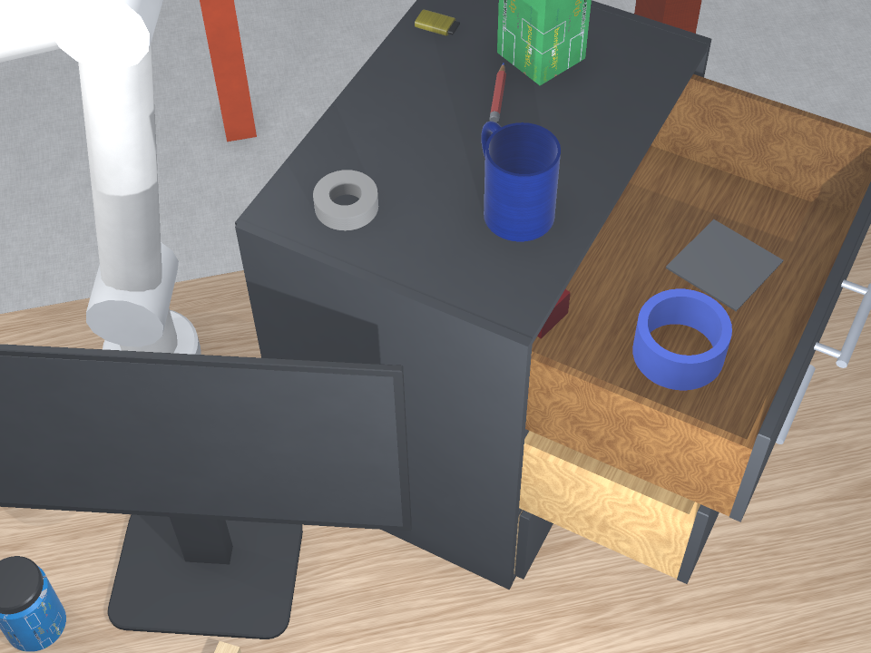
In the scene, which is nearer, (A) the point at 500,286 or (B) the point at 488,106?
(A) the point at 500,286

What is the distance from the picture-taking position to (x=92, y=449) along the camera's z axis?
4.564 feet

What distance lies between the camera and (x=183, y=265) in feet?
9.990

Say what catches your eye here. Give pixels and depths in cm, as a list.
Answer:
- mug (515, 194): 121.8 cm
- pencil (498, 94): 138.1 cm

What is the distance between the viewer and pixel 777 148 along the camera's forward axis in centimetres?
147.9

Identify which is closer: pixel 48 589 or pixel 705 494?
pixel 705 494

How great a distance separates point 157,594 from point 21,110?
210.9 centimetres

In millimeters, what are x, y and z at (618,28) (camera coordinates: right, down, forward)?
(203, -331, 1455)

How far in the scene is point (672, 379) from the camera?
134.5cm

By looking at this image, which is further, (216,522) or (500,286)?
(216,522)

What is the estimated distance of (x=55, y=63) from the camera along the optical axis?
11.378 ft

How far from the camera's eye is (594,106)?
4.533ft

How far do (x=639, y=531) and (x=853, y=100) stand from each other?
2.290 m

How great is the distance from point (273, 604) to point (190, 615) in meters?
0.100

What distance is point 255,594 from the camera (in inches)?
62.42

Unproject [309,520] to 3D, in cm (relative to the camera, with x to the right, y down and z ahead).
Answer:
(-14.2, 21.9, 148.2)

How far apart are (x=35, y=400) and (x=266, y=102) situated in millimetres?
2147

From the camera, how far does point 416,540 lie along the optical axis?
1619 millimetres
